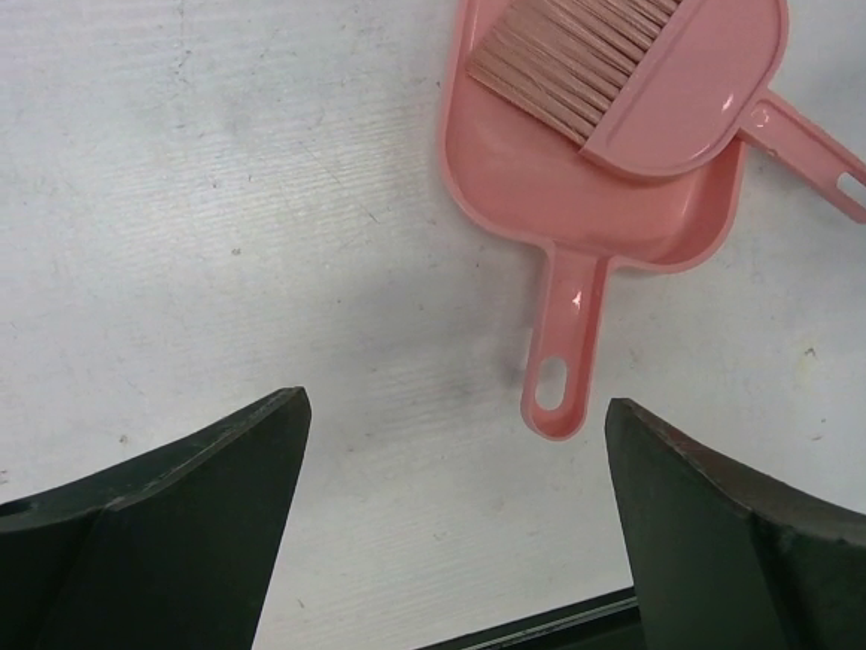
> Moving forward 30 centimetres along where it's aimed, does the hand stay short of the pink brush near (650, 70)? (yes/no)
no
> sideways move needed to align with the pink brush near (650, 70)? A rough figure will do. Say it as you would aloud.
eight centimetres right
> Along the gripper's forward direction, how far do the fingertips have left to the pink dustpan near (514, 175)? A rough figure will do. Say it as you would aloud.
fifteen centimetres
